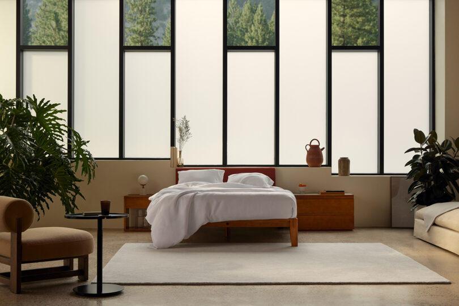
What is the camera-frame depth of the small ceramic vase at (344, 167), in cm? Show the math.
Edge pixels: (344, 157), (344, 176)
Real size parallel to the image plane ~ 27.9 cm
Size in the image = 176 - 157 = 19 px
Focal length ~ 510 px
Depth = focal length * real size / size in the image = 510 * 27.9 / 19 = 748.9 cm
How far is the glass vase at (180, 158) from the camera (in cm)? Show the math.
Edge pixels: (180, 150), (180, 167)
Real size parallel to the image plane ~ 24.3 cm
Size in the image = 167 - 150 = 17 px
Depth = focal length * real size / size in the image = 510 * 24.3 / 17 = 729.0 cm
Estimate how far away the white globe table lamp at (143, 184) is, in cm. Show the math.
Edge pixels: (142, 174), (142, 195)
Real size parallel to the image plane ~ 29.1 cm
Size in the image = 195 - 174 = 21 px
Depth = focal length * real size / size in the image = 510 * 29.1 / 21 = 706.7 cm
